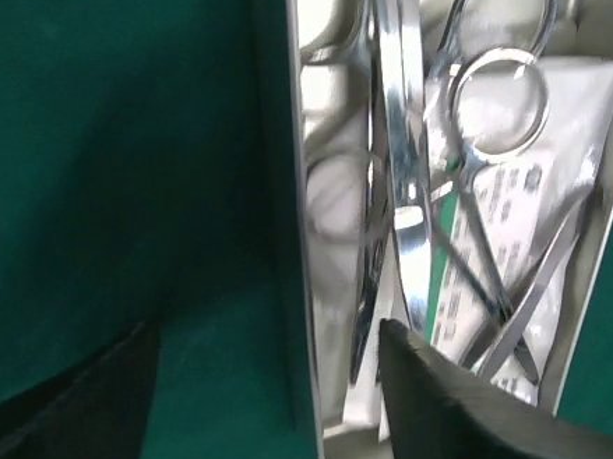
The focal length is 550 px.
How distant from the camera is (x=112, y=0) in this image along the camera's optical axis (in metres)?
0.11

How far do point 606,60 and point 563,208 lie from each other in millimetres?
40

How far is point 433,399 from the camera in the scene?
0.10 metres

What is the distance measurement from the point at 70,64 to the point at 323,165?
2.39 inches

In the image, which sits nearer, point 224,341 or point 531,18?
point 531,18

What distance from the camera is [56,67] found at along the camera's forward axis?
4.31 inches

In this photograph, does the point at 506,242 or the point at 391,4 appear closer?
the point at 391,4

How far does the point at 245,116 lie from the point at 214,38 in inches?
0.75

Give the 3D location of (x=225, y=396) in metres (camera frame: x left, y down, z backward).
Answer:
(0.026, 0.053, -0.170)

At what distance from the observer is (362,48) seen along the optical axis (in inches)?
4.92

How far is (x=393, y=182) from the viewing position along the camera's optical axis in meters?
0.14

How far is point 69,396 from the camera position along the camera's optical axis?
0.09 meters

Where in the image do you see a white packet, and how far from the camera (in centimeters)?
(556,163), 14.7 centimeters

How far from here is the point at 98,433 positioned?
0.327 feet

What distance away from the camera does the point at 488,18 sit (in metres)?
0.13

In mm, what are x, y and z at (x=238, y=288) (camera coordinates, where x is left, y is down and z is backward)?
(19, 16, -152)

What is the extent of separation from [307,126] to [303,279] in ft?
0.12
